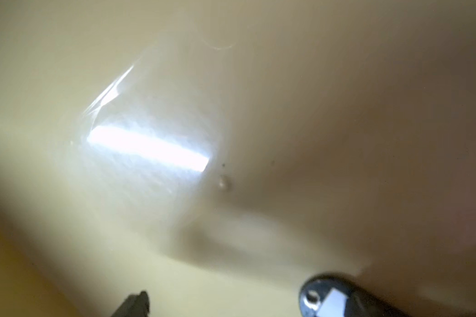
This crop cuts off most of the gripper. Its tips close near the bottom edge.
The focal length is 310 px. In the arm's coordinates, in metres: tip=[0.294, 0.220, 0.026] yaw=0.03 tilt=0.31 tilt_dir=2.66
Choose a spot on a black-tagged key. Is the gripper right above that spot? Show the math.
Black-tagged key: at (323, 310)
Spot straight below the gripper: (254, 281)
Offset right in the image ≈ 0.024 m
Offset up in the image ≈ -0.002 m
Image right, in the arm's axes = (cos(yaw), sin(yaw)) = (cos(0.03), sin(0.03)) = (1.000, 0.030)
Image up, in the arm's axes = (-sin(yaw), cos(yaw)) = (-0.030, 1.000)
Move = offset right × image right + offset up × image up = 0.024 × (1.000, 0.030) + (-0.002) × (-0.030, 1.000) = (0.024, -0.001) m
Target = tip + move = (0.294, 0.220) + (0.024, -0.001) = (0.318, 0.219) m
Length of the move = √(0.024² + (-0.001)²) = 0.024 m
Lined up (within 0.02 m)? 0.024 ≥ 0.02, so no
